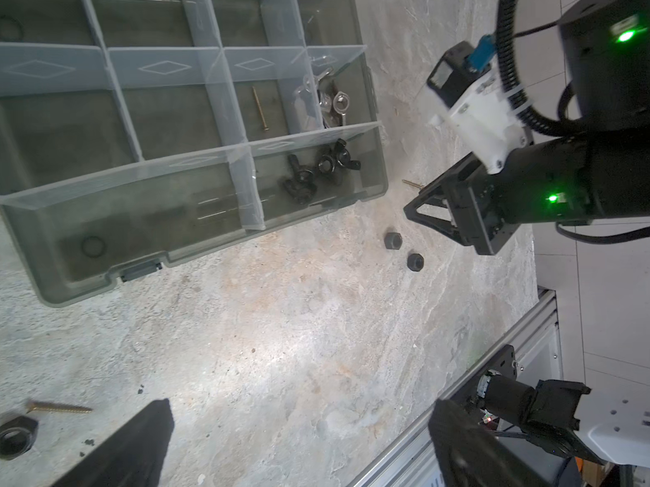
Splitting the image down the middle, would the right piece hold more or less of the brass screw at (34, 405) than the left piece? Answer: Less.
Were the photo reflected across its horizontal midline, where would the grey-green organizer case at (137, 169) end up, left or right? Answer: Left.
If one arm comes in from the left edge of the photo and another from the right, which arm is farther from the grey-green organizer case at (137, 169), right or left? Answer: Right.
